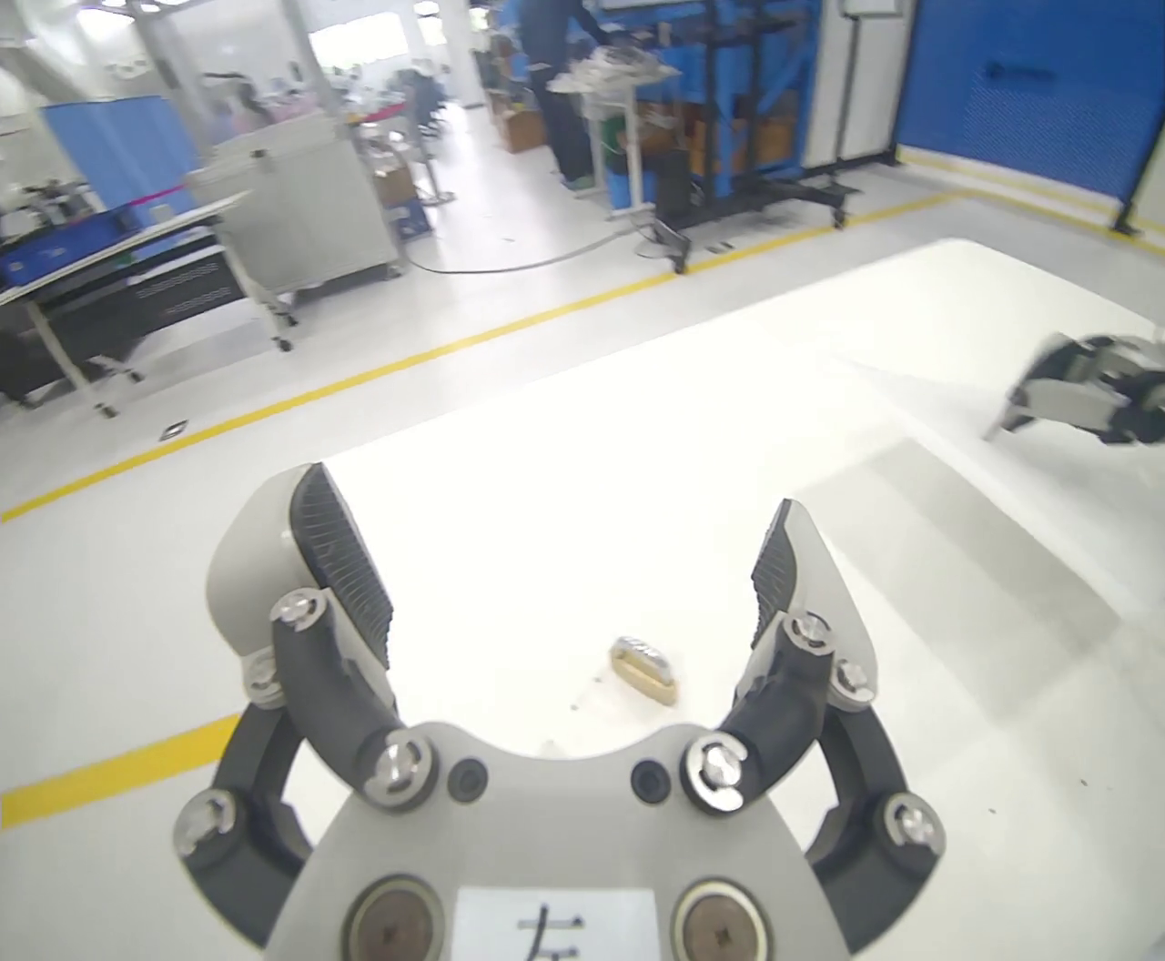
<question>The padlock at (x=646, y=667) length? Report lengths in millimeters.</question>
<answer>51</answer>
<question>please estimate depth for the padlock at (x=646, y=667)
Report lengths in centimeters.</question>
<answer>26.1</answer>
